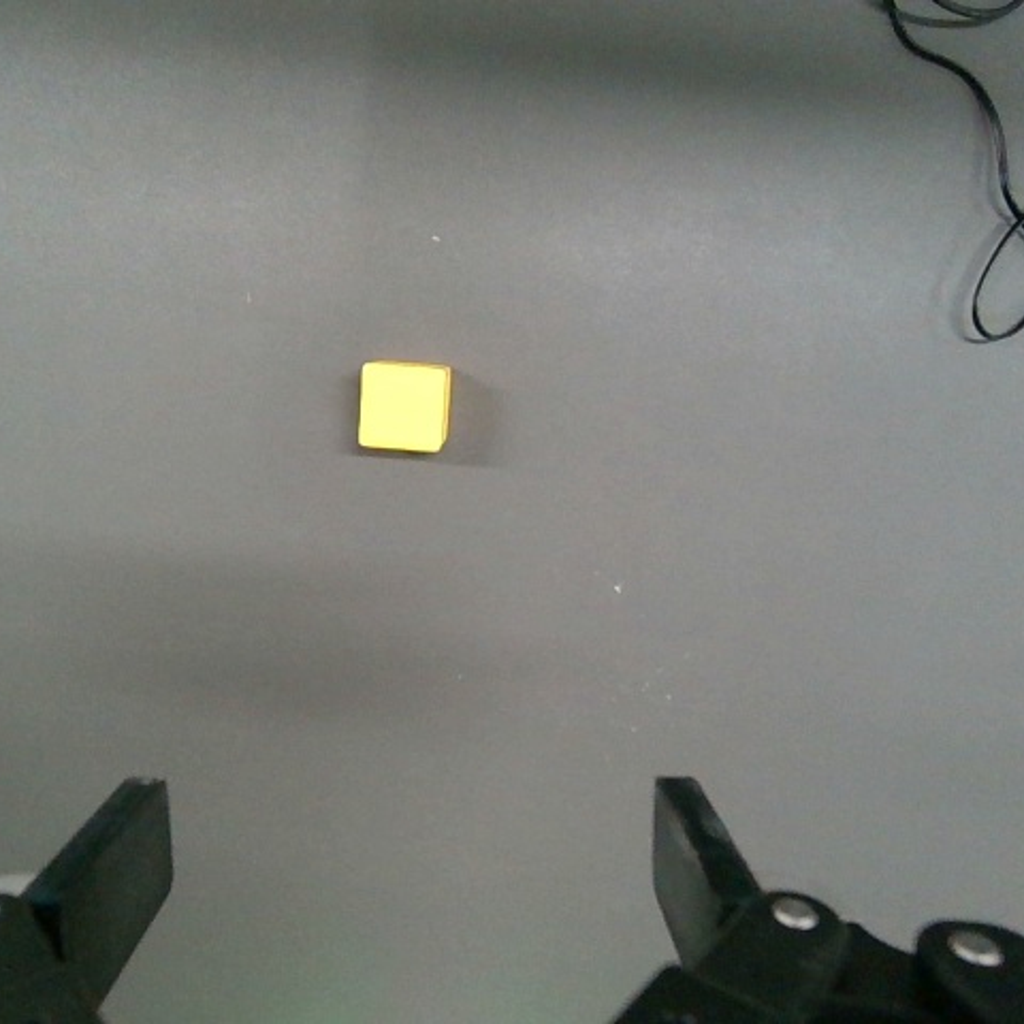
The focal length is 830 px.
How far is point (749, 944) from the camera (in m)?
0.10
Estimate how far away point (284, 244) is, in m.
0.53
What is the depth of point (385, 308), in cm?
53.1
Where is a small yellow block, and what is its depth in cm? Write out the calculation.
Location: (404, 406)
Edge pixels: (362, 404), (449, 408)
Apparent size = √((449 - 362)² + (408 - 404)²) = 87 px
Actual size ≈ 5.2 cm
Depth = focal length · actual size / apparent size = 830 · 5.2 / 87 = 49.6 cm
